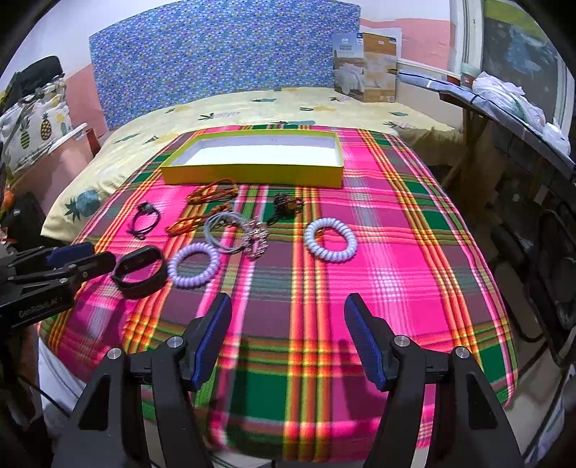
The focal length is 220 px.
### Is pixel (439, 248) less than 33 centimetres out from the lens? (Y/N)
Y

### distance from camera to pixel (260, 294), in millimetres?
180

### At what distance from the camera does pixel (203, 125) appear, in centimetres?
80.2

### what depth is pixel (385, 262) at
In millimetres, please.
202

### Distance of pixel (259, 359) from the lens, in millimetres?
140

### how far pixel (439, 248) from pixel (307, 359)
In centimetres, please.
19.4

